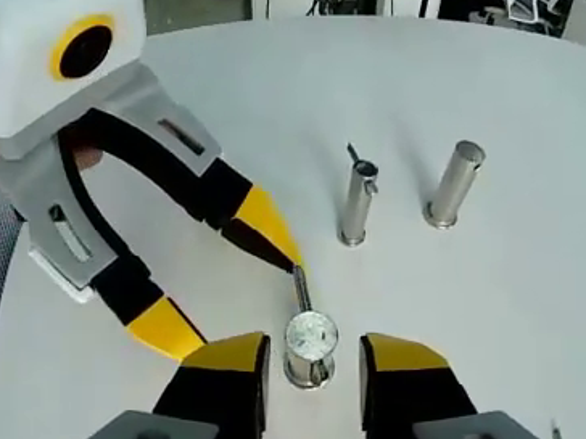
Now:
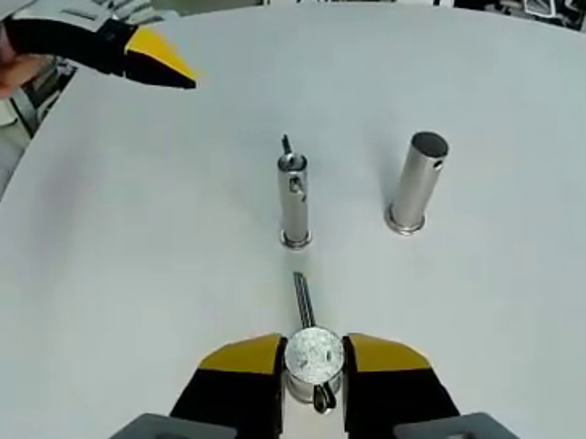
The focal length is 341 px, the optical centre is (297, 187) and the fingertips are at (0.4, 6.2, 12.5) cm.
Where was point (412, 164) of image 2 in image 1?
[454, 167]
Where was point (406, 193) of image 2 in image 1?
[446, 193]
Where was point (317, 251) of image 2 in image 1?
[368, 247]
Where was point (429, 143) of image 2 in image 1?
[469, 150]
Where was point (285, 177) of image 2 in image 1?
[360, 181]
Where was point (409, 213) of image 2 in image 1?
[447, 209]
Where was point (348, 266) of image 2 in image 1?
[397, 258]
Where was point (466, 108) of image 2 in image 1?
[474, 112]
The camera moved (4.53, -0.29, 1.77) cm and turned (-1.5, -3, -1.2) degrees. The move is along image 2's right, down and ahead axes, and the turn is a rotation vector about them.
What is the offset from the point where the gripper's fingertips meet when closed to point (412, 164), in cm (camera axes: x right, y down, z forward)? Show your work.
Match in image 1: (454, 167)
Lens distortion: too large to triangulate
Estimated depth ≈ 16.4 cm
Right of the camera ≈ 5.8 cm
Down from the camera ≈ -1.1 cm
From the fingertips = (right, down, depth) - fingertips = (5.8, -1.1, 16.4) - (0.4, 6.2, 12.5) = (5.4, -7.3, 3.9) cm
If I closed now, would that point be between the fingertips? no
